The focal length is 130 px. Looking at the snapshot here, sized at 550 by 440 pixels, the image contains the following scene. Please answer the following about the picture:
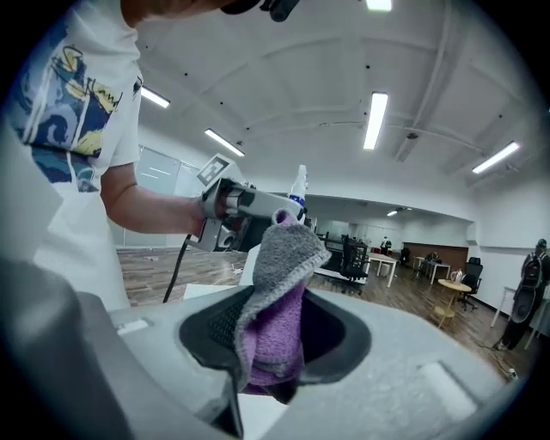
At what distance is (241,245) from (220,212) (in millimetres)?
67

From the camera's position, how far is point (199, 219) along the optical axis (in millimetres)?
193

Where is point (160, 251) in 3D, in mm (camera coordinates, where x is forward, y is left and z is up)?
(2392, 2759, -701)

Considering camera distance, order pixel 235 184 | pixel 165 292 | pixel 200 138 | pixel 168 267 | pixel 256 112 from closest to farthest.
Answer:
1. pixel 235 184
2. pixel 165 292
3. pixel 168 267
4. pixel 256 112
5. pixel 200 138

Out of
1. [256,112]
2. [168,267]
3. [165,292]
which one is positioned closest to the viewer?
[165,292]

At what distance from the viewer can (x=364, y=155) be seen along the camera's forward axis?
9.103ft

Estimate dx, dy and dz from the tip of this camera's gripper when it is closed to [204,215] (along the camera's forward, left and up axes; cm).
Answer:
(7.8, 10.7, 6.2)

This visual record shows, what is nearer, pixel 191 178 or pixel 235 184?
pixel 235 184

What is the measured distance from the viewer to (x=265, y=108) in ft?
7.87

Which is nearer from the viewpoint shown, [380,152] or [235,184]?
[235,184]

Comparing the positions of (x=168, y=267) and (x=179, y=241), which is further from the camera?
(x=179, y=241)

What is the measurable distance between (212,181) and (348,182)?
3547 millimetres

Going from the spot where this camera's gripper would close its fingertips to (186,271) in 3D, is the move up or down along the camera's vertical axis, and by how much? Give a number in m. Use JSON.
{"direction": "down", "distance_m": 0.829}

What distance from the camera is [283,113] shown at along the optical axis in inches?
97.03

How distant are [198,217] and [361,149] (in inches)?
153.99

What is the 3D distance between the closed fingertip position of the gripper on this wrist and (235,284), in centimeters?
222.2

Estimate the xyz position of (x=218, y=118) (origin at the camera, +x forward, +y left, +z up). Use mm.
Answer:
(2577, 1483, 2577)

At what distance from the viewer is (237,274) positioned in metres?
2.37

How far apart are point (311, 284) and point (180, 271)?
8.257 feet

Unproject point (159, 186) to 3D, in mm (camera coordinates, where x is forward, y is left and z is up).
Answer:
(2403, 2818, 820)

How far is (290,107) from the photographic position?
2.29m

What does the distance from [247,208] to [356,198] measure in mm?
3460

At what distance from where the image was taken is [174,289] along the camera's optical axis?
4.442 feet

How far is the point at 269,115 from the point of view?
2589 millimetres

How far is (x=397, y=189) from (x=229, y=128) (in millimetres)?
4624

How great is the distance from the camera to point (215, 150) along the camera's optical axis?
3534mm

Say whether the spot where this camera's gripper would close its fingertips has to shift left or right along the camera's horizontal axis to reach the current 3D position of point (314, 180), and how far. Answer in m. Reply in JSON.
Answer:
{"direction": "right", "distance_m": 1.002}
